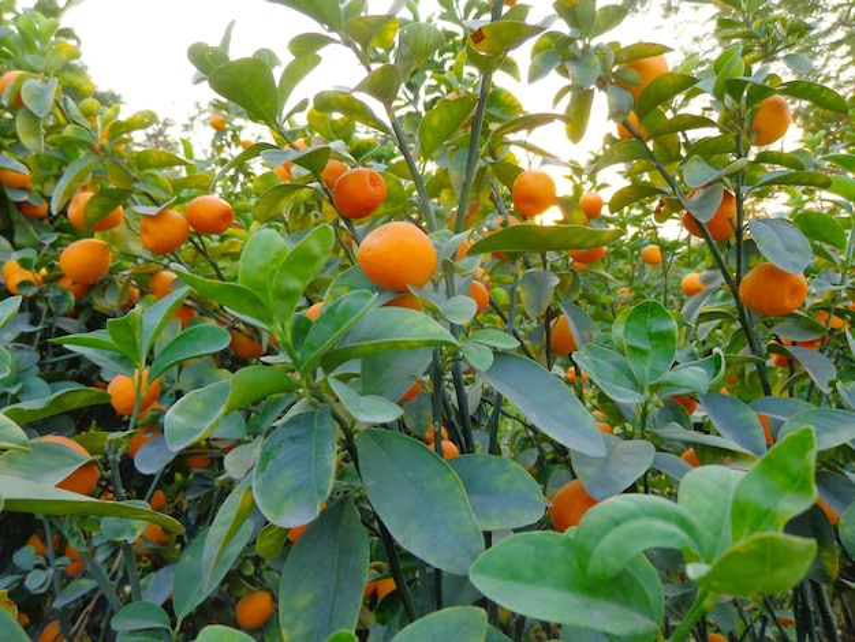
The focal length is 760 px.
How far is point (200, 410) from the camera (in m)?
0.400
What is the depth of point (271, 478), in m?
0.372
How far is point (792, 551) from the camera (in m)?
0.237
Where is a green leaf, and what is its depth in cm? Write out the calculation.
Position in the image: (567, 585)
Opposite edges: (477, 560), (663, 612)
Size in pixels = sqrt((663 - 477)^2 + (612 - 560)^2) = 193 px
Physical size ≈ 7.5 cm
Distance from the camera = focal length * physical size / size in pixels = 760 * 7.5 / 193 = 29.5 cm
